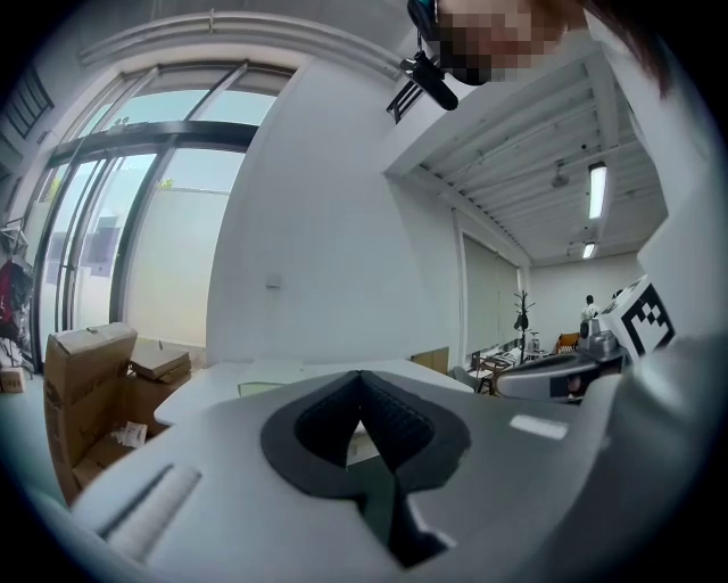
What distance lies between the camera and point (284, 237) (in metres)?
1.016

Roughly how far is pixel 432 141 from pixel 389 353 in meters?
1.789

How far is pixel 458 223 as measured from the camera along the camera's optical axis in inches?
80.34

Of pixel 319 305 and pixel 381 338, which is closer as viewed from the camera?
pixel 319 305

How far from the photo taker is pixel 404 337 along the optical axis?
1.362 m

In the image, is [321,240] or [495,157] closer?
[321,240]

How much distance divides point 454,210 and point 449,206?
85 mm

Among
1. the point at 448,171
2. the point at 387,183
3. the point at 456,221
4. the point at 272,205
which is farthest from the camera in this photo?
the point at 456,221

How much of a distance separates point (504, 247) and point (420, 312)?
327.9 centimetres

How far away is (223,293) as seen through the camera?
81.3cm

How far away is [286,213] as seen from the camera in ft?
3.383

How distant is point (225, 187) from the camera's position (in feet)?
3.711

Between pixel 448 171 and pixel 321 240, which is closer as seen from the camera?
pixel 321 240

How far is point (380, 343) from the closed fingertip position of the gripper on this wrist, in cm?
120.2

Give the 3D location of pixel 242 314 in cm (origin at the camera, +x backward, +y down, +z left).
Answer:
(-85.5, 15.1, 66.7)

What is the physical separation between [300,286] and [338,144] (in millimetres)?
1337

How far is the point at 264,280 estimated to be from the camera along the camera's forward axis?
0.935m

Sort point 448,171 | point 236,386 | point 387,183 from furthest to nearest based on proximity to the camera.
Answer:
point 448,171
point 387,183
point 236,386

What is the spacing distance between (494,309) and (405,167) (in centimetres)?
291.0

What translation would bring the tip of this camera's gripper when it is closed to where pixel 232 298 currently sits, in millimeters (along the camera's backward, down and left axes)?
(-727, 7, 731)

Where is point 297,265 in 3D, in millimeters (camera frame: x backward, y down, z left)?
(-1036, -140, 398)

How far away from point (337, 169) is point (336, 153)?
0.191 m

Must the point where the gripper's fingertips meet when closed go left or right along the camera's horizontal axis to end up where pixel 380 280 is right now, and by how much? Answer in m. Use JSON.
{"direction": "right", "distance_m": 0.142}

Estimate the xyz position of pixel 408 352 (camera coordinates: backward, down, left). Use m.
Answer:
(-1.370, 0.542, -0.404)

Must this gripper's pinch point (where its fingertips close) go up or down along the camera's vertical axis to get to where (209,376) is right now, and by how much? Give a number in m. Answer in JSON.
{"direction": "down", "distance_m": 0.341}

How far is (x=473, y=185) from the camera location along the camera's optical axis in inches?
72.98

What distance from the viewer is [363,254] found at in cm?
127.1
